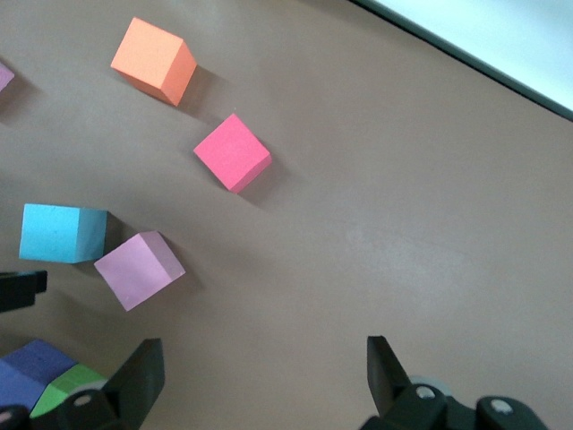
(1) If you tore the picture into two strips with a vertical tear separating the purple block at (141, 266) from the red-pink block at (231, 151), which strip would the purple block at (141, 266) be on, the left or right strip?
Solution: Left.
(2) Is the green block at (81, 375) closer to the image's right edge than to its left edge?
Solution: No.
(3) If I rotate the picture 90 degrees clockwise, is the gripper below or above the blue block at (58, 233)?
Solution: Below.
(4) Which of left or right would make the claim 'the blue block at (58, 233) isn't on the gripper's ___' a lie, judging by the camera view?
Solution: Left.
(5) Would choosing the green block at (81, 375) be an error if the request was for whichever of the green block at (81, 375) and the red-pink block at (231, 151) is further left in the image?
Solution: No.
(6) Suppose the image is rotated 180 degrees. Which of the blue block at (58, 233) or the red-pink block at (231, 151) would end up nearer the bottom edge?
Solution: The red-pink block.
